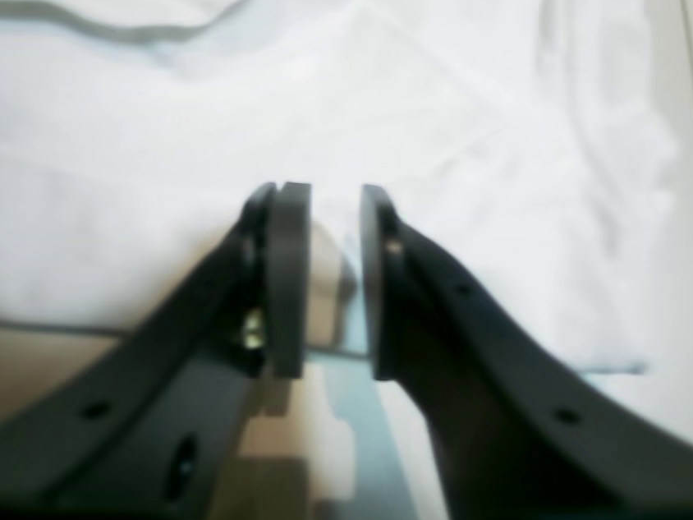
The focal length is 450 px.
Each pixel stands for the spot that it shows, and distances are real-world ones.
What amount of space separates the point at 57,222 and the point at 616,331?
196mm

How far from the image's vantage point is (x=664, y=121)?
17.6cm

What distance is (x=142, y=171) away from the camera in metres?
0.16

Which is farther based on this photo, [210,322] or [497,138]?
[497,138]

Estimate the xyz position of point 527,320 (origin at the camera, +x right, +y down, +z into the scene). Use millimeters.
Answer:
(61, 21, 156)

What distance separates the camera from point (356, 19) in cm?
17.6

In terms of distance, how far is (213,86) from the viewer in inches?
6.59

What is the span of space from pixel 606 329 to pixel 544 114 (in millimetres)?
81

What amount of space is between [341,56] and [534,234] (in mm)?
98

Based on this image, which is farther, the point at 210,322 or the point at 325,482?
the point at 325,482

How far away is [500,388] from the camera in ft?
0.20

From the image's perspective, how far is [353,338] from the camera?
0.15m

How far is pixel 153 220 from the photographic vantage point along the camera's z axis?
153 mm

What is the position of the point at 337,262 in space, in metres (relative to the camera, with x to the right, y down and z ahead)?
(-0.003, 0.001, 0.151)

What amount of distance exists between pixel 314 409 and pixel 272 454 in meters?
0.02

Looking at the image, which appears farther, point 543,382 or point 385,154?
point 385,154

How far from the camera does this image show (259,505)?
0.14 metres

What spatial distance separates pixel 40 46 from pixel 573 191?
0.21m

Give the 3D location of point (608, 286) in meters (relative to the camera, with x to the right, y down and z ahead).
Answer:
(0.091, 0.009, 0.161)

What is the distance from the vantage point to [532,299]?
158 millimetres

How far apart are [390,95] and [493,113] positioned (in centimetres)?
3.9
